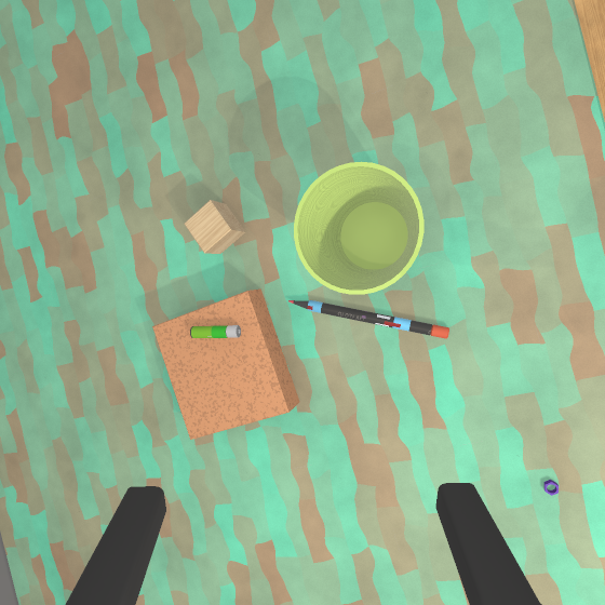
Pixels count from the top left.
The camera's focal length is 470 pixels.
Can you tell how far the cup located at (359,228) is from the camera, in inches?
Roughly 15.6 in
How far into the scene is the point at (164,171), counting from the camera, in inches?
Roughly 17.7 in
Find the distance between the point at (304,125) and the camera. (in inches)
Roughly 16.1 in
